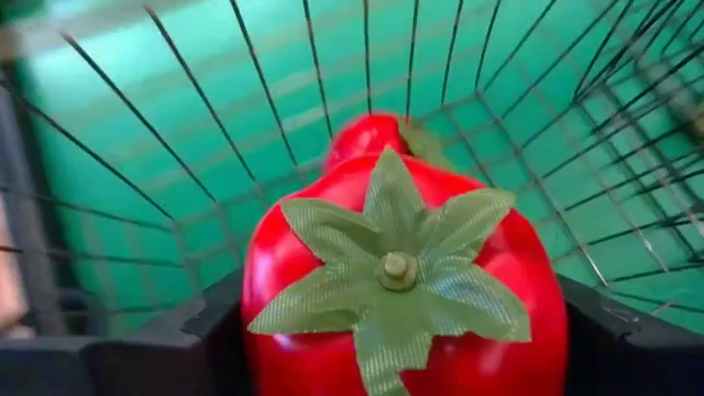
Q1. What distance is the red tomato at pixel (402, 279) from the robot's fingertips?
[A] 3.0 cm
[B] 4.6 cm
A1. [B] 4.6 cm

